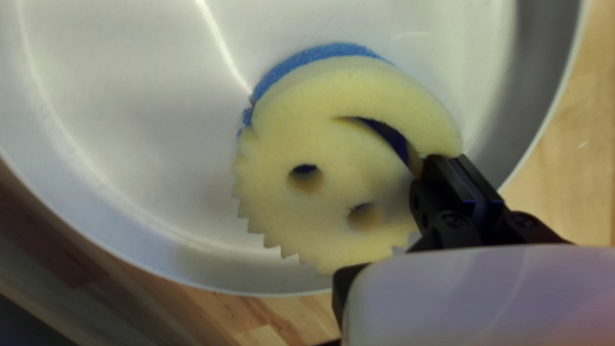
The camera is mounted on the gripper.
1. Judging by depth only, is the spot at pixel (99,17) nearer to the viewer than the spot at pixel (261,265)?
yes
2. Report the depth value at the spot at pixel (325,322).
27.2 cm
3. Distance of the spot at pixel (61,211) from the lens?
17.6 cm
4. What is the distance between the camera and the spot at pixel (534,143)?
15.7 cm
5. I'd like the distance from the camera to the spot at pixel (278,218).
17.4 cm
